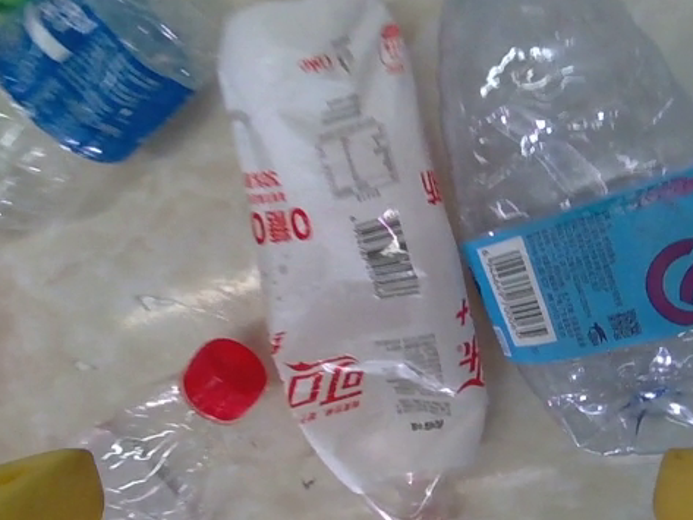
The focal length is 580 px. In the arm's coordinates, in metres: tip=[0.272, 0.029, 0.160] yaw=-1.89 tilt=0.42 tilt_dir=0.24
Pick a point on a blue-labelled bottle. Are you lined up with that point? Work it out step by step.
Blue-labelled bottle: pixel (611, 252)
Where the gripper would land: (453, 325)
Error right in the picture ≈ 0.051 m
Error up in the picture ≈ 0.028 m
Picture right, in the arm's axes = (cos(yaw), sin(yaw)) = (cos(-1.89), sin(-1.89)) = (-0.314, -0.949)
Picture up, in the arm's axes = (-sin(yaw), cos(yaw)) = (0.949, -0.314)
Move = error right · picture right + error up · picture up = 0.051 · (-0.314, -0.949) + 0.028 · (0.949, -0.314) = (0.011, -0.057) m
Target = tip + move = (0.272, 0.029) + (0.011, -0.057) = (0.283, -0.028) m
Length of the move = √(0.011² + (-0.057)²) = 0.058 m
Lined up (within 0.02 m)? 0.058 ≥ 0.02, so no
